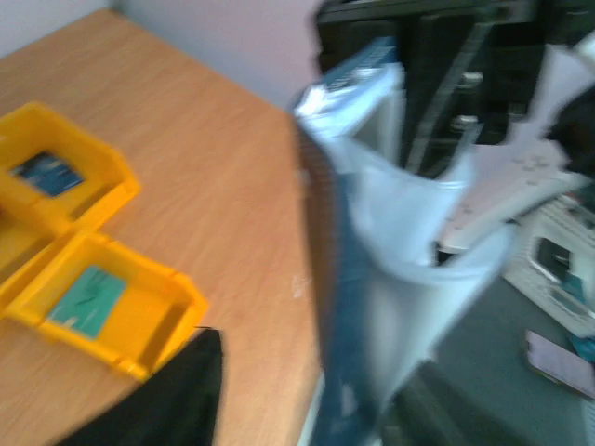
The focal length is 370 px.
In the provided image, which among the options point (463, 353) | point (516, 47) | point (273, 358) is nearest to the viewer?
point (516, 47)

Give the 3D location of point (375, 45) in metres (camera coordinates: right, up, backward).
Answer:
(0.030, 0.065, -0.135)

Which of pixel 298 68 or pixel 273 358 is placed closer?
pixel 273 358

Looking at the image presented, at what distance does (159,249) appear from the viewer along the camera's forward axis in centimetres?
53.8

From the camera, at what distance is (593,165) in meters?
0.378

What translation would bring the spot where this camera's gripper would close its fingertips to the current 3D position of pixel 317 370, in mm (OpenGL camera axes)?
(33, -185, -434)

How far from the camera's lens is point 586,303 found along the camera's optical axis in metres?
0.770

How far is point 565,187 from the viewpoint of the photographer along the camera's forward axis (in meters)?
0.413

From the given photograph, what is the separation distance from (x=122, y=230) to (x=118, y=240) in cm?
1.7

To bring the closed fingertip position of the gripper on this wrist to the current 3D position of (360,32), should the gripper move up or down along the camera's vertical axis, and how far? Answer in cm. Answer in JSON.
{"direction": "up", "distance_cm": 11.1}

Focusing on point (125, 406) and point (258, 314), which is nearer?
point (125, 406)

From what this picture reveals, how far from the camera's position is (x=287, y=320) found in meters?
0.553

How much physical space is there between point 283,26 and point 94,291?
1.930 feet

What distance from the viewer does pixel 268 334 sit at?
53.1 cm

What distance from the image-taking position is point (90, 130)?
0.601m

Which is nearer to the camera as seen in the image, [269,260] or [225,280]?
[225,280]

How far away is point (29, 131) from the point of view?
512mm

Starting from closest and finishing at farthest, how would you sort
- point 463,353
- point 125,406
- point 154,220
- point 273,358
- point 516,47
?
point 125,406
point 516,47
point 273,358
point 154,220
point 463,353

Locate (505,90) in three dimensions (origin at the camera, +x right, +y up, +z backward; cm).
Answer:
(9.5, 5.9, -16.2)

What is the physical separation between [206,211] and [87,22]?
1.614 feet

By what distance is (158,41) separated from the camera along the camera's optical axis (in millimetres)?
781

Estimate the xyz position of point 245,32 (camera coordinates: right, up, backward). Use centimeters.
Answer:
(-10.1, 39.0, -75.0)

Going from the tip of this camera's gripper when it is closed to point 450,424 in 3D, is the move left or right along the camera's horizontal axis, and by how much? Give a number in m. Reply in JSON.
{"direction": "right", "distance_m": 0.023}

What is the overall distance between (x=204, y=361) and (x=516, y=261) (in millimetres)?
820

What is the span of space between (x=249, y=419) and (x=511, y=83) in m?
0.464

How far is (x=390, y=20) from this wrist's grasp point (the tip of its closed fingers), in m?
0.130

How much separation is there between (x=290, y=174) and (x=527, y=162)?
40.1cm
